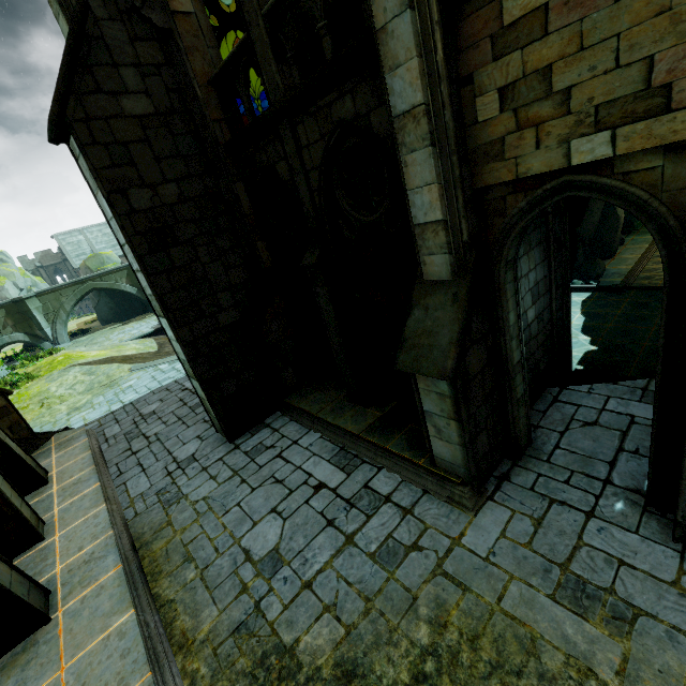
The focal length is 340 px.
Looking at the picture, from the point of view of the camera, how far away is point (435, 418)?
553cm

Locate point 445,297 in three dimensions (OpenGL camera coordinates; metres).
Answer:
(1.43, 0.63, -4.78)

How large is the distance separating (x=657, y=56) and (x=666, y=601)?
5.45m

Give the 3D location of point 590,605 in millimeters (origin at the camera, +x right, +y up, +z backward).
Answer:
(2853, -3026, -3961)

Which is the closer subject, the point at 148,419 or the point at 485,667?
the point at 485,667

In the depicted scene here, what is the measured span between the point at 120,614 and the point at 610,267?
25594 millimetres

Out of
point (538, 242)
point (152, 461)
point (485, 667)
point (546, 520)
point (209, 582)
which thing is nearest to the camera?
point (485, 667)

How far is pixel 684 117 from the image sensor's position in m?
2.93

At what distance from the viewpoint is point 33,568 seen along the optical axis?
257 inches

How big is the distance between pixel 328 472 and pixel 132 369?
14938 mm

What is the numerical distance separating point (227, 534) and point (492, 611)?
453 centimetres

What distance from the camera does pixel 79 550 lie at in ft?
21.7

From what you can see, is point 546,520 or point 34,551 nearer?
point 546,520

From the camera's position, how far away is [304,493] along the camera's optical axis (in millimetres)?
6727

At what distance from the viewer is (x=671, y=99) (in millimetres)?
2934

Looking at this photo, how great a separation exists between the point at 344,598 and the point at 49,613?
4.87 metres

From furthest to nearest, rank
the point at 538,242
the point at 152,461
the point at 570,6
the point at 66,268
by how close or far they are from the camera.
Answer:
the point at 66,268 → the point at 152,461 → the point at 538,242 → the point at 570,6

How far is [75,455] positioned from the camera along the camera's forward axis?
33.7 ft

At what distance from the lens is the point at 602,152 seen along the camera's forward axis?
11.2 ft

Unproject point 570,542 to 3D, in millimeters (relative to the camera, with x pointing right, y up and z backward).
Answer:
(3069, -2693, -4621)

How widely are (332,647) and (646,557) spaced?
159 inches

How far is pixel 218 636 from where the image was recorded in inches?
189

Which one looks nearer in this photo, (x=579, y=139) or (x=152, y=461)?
(x=579, y=139)
